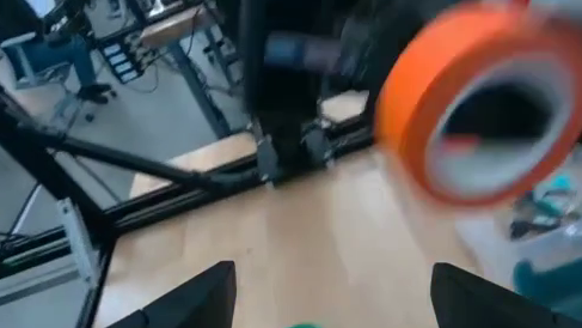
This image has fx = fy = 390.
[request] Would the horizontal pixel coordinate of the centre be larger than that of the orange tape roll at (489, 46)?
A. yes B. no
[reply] B. no
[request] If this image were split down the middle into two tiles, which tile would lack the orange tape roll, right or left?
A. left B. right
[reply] A. left
